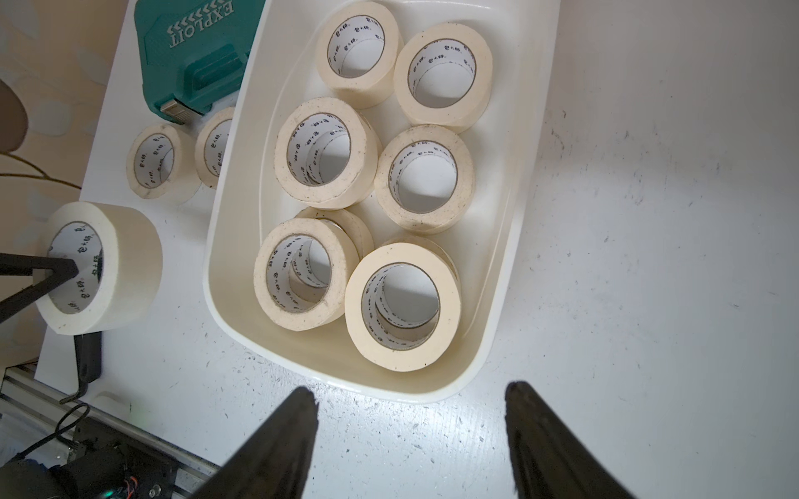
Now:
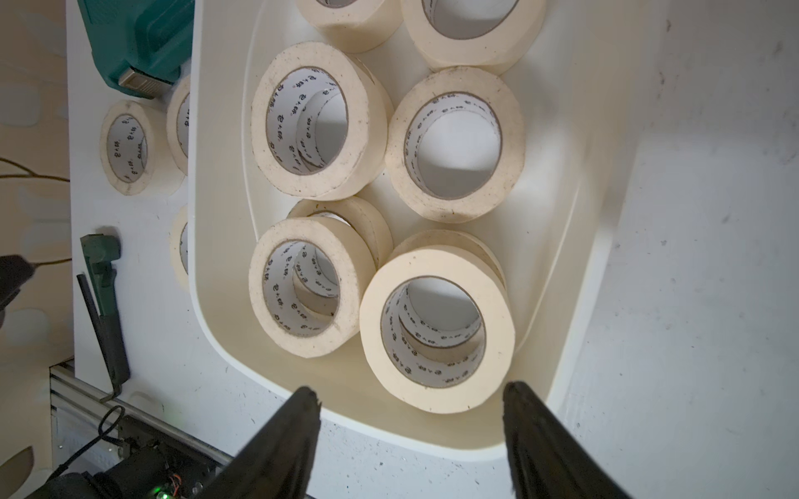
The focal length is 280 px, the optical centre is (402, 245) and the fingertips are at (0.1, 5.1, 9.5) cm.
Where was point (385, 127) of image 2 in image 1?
[376, 160]
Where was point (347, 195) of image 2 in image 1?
[343, 205]
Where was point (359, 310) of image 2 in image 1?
[345, 289]
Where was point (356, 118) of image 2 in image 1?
[357, 149]
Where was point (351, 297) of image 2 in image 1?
[340, 279]
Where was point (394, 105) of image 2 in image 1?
[383, 146]
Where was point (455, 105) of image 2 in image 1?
[427, 150]
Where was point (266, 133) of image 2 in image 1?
[286, 154]
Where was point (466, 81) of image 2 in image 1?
[435, 134]
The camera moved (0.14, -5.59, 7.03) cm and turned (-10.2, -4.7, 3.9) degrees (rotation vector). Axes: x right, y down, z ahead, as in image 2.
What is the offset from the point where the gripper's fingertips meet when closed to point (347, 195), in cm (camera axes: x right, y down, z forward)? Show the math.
Match in image 1: (343, 205)
Lens distortion: small
Without the rotation = (343, 205) rotated by (10.2, 4.7, -3.9) degrees = (360, 157)
Shift in y = 157 - 195 = -38 px
Pixels from centre = 157 - 245 = -88 px
Depth = (focal length × move down - pixels from centre × move ahead) / shift = (280 × (-5.59) - (-88) × 7.03) / (-38) = (-1565.2 - (-618.64)) / (-38) = -946.56 / (-38) = 24.9 cm
Right of the camera ≈ -4.9 cm
Down from the camera ≈ -4.2 cm
From the fingertips = (right, down, depth) - fingertips = (-4.9, -4.2, 24.9) - (0.1, 5.1, 9.5) = (-5.0, -9.3, 15.4) cm
Between the fingers? no
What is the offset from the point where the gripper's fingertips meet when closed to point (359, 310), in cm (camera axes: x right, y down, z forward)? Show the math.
Match in image 1: (345, 289)
Lens distortion: small
Without the rotation = (345, 289) rotated by (10.2, 4.7, -3.9) degrees = (371, 241)
Shift in y = 241 - 310 = -69 px
Pixels from centre = 241 - 245 = -4 px
Depth = (focal length × move down - pixels from centre × move ahead) / shift = (280 × (-5.59) - (-4) × 7.03) / (-69) = (-1565.2 - (-28.12)) / (-69) = -1537.08 / (-69) = 22.3 cm
Right of the camera ≈ -3.5 cm
Down from the camera ≈ 4.8 cm
From the fingertips = (right, down, depth) - fingertips = (-3.5, 4.8, 22.3) - (0.1, 5.1, 9.5) = (-3.6, -0.3, 12.8) cm
Between the fingers? no
